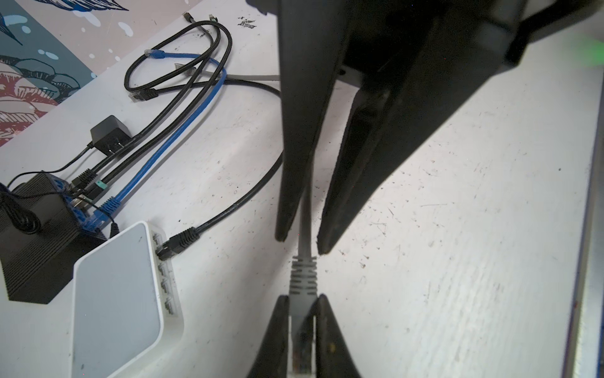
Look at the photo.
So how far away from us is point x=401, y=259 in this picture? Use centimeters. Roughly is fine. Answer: It's 16 centimeters away.
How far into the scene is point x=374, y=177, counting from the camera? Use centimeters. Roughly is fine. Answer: Somewhere near 7 centimeters.
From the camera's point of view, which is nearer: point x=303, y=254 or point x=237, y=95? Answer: Looks like point x=303, y=254.
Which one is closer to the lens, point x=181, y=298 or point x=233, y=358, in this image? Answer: The nearer one is point x=233, y=358.
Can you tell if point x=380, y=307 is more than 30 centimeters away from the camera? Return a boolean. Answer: False
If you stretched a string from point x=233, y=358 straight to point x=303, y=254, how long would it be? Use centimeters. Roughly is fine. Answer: The distance is about 11 centimeters.
